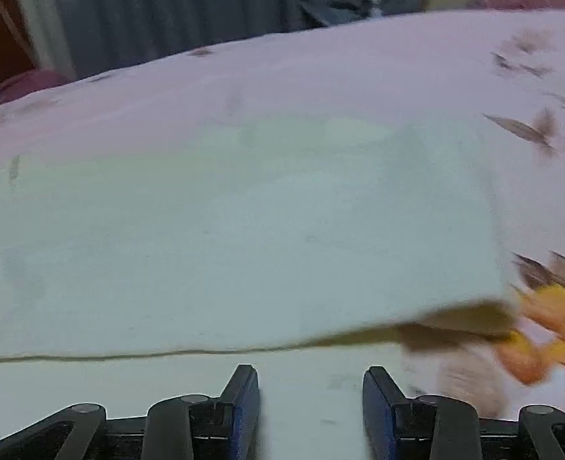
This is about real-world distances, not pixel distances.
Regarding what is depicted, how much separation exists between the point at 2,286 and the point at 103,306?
76mm

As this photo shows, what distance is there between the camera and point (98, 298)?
218mm

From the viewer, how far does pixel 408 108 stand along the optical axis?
1.054 ft

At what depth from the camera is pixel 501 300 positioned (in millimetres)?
177

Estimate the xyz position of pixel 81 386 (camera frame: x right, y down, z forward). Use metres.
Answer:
(-0.083, 0.062, 0.182)

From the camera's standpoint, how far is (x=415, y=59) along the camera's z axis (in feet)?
1.248

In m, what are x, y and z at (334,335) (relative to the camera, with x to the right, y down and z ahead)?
(0.020, 0.040, 0.184)

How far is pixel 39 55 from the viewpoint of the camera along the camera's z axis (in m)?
1.493

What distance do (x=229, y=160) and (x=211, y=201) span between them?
41 millimetres

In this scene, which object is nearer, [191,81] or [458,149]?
[458,149]

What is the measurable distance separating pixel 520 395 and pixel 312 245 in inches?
4.39

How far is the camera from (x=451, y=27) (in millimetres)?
424

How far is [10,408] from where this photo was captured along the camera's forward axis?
0.580ft

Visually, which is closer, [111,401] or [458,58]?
[111,401]

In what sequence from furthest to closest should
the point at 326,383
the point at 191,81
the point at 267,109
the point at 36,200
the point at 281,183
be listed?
1. the point at 191,81
2. the point at 267,109
3. the point at 36,200
4. the point at 281,183
5. the point at 326,383

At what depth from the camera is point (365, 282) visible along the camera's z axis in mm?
198

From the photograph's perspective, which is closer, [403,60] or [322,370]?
[322,370]

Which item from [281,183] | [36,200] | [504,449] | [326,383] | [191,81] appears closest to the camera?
[504,449]

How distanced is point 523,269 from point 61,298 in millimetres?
217

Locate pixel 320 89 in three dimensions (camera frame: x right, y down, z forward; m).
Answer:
(0.027, -0.106, 0.359)

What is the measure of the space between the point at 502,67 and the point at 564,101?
0.070m

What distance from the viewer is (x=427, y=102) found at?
0.324 metres

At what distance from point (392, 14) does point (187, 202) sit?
1302mm
